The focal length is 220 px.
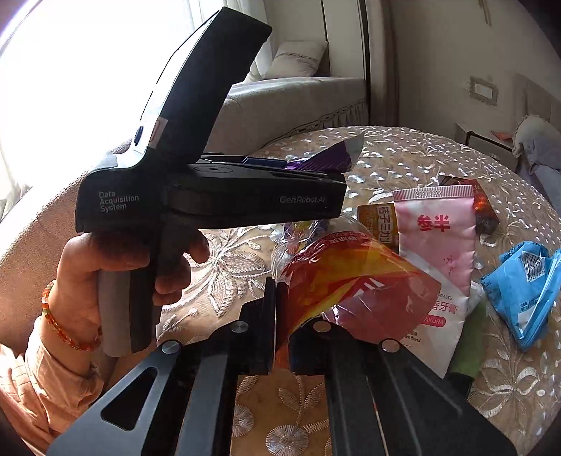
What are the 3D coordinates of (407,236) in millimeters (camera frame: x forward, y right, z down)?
(110, 72, 4)

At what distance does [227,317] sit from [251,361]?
0.10m

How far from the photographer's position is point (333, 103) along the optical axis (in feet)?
2.39

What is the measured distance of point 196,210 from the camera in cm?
7.2

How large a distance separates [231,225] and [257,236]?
143 millimetres

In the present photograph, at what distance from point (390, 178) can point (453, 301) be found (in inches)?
9.47

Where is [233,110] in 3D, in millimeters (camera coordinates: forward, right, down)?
(354, -84, -214)

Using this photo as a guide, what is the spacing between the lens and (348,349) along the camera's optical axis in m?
0.07

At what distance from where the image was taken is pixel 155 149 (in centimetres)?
6.5

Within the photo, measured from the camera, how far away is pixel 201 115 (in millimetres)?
72

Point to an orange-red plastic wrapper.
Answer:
[353,282]

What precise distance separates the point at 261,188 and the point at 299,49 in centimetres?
155.5

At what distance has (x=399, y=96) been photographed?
1329mm

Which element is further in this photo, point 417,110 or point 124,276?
point 417,110

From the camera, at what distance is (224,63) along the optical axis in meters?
0.07

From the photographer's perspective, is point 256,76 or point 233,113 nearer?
point 233,113

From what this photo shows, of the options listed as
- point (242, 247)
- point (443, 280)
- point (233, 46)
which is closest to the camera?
point (233, 46)

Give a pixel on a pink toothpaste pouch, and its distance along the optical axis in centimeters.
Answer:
(439, 246), 9.4 centimeters

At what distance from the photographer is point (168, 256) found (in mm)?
89
